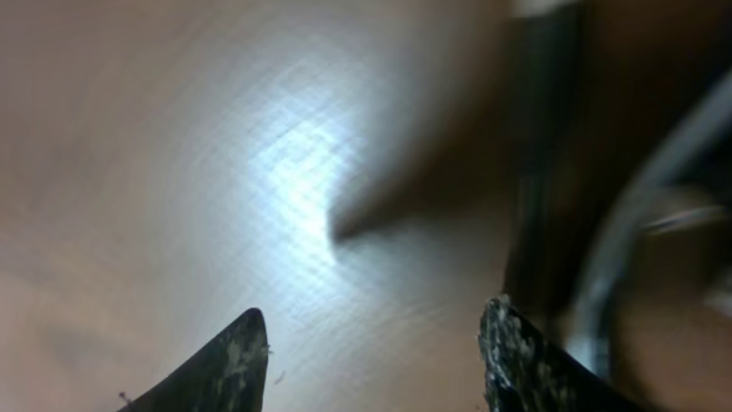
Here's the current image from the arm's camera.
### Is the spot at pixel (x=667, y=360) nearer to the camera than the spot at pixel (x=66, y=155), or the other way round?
the spot at pixel (x=667, y=360)

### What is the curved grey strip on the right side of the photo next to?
It is next to a dark, blurry upright shape.

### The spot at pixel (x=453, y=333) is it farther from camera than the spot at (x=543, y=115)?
yes

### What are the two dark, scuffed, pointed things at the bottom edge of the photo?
Gripper fingers

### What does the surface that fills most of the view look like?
It is a brownish, slightly shiny surface with a bright patch of reflected light.

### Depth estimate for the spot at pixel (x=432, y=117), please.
0.089 metres

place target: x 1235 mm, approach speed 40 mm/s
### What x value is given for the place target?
1235 mm

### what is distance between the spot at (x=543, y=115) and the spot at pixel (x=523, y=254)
0.033 metres

